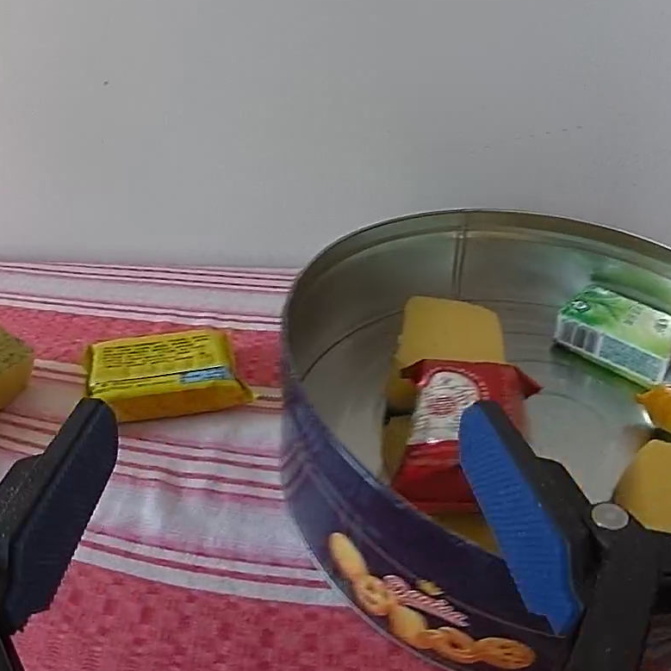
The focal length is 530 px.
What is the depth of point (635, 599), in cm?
5.0
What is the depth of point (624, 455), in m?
0.21
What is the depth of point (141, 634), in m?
0.14
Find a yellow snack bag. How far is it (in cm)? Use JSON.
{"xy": [177, 371], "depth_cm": 24.6}
